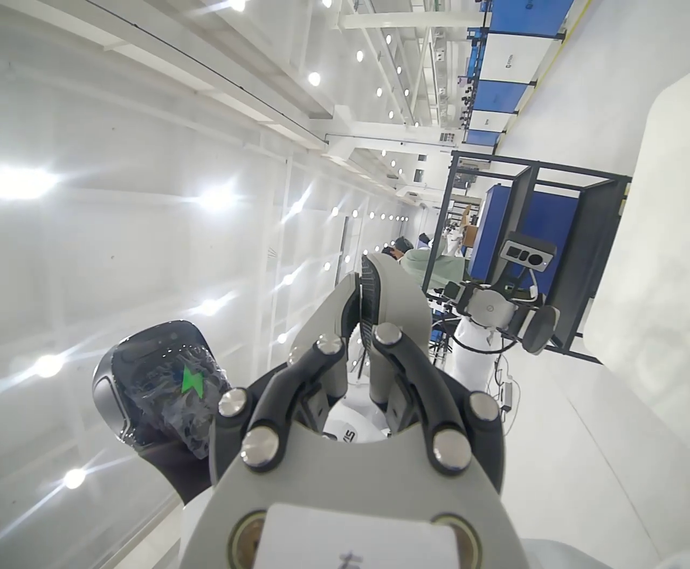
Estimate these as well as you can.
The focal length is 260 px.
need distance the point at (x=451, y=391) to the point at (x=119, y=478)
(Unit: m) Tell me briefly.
approx 4.72 meters
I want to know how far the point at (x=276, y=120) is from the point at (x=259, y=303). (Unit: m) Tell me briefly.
2.95 meters or so.
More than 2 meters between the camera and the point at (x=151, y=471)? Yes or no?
yes
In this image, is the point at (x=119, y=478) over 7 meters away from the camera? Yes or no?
no
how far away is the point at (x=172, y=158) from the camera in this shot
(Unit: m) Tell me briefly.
Around 3.00 meters.
